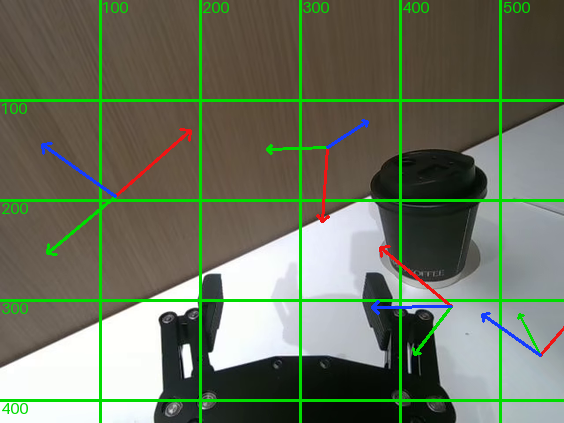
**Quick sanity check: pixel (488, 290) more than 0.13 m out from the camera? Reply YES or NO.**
YES

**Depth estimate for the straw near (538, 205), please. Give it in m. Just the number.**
0.375

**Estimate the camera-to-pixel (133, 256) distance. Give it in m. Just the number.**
0.356

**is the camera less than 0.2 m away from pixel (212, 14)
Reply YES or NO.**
NO

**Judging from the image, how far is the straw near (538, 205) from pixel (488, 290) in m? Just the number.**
0.154

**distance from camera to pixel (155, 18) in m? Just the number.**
0.287

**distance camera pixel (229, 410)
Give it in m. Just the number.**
0.107

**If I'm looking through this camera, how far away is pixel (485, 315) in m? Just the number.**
0.272

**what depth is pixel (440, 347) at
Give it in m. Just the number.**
0.255

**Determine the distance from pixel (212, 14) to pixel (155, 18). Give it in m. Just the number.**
0.050

